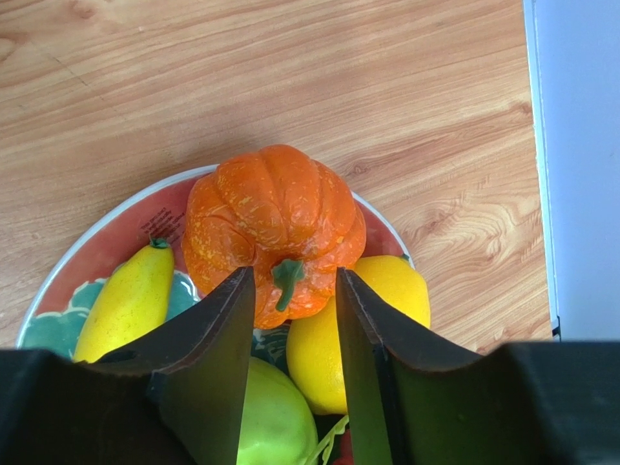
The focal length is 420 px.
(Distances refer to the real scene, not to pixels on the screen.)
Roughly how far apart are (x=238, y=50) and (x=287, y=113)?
40 mm

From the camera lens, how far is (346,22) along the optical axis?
22.8 centimetres

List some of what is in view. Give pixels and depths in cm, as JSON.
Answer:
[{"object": "small orange pumpkin", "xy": [277, 208], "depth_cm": 15.1}, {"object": "plate", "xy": [136, 221], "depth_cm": 17.9}]

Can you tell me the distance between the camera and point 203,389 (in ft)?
0.239

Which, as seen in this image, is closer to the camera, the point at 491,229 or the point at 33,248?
the point at 33,248

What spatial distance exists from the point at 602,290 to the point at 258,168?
14.73 inches

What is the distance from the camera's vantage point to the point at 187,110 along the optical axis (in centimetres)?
20.3

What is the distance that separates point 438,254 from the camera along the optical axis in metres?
0.290

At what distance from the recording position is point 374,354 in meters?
0.077

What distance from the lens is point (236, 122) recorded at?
21.4 cm

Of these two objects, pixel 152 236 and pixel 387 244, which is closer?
pixel 152 236

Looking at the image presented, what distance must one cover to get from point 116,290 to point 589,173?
1.205 feet

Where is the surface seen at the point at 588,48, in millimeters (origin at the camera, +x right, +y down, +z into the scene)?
(207, -138, 314)

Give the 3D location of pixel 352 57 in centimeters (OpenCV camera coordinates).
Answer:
(2.4, -9.8, 23.3)

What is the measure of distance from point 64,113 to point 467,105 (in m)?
0.234

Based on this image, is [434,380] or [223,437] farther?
[223,437]

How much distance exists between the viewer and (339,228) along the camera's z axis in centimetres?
16.4

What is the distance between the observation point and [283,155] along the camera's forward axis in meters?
0.162
